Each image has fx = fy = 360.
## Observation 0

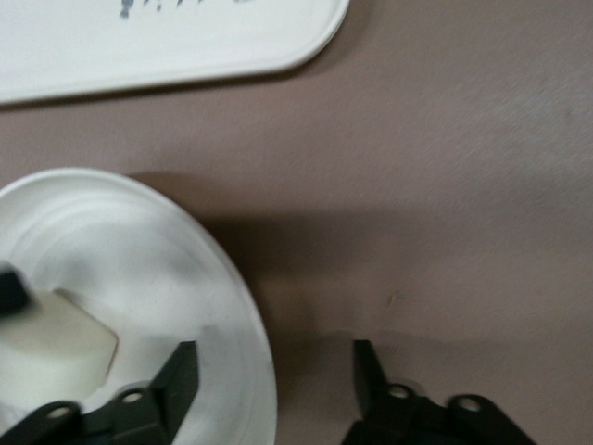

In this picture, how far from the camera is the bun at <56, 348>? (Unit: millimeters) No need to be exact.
165 mm
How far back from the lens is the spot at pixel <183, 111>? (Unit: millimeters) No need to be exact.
175 mm
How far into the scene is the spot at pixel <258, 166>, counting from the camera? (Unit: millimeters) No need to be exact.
168 mm
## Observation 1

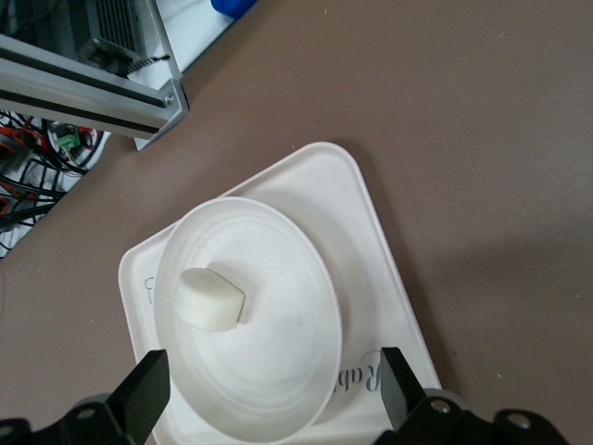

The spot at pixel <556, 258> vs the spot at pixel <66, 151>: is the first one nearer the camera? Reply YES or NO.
YES
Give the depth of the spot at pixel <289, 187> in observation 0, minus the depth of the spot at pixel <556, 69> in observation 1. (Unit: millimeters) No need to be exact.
-32 mm
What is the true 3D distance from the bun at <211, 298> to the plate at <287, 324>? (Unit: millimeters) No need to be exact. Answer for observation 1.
63 mm
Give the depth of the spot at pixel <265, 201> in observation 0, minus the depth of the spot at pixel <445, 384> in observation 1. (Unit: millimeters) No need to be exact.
-61 mm
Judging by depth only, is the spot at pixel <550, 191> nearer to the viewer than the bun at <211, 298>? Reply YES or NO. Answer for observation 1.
YES
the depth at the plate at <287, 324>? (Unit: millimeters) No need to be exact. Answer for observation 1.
286 mm
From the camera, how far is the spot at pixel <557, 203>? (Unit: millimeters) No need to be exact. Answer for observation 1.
198 mm
